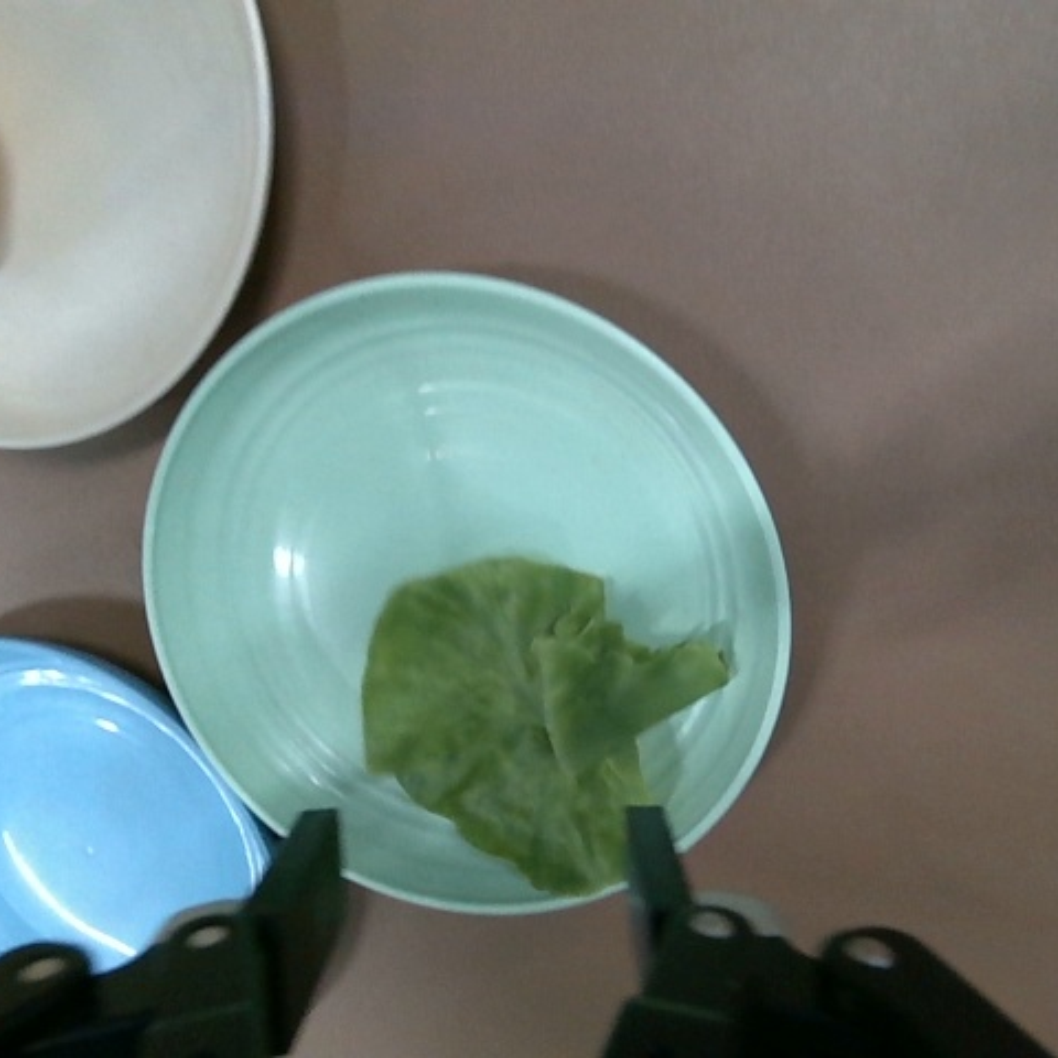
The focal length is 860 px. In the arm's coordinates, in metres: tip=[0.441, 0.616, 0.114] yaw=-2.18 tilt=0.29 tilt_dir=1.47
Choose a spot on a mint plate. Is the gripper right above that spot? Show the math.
Mint plate: at (466, 419)
Where the gripper would land: (571, 670)
Error right in the image ≈ -0.034 m
Error up in the image ≈ 0.069 m
Image right, in the arm's axes = (cos(yaw), sin(yaw)) = (cos(-2.18), sin(-2.18)) = (-0.572, -0.820)
Image up, in the arm's axes = (-sin(yaw), cos(yaw)) = (0.820, -0.572)
Move = error right × image right + error up × image up = -0.034 × (-0.572, -0.820) + 0.069 × (0.820, -0.572) = (0.076, -0.012) m
Target = tip + move = (0.441, 0.616) + (0.076, -0.012) = (0.517, 0.604) m
Length of the move = √(0.076² + (-0.012)²) = 0.077 m
Lined up (within 0.02 m)? 0.077 ≥ 0.02, so no
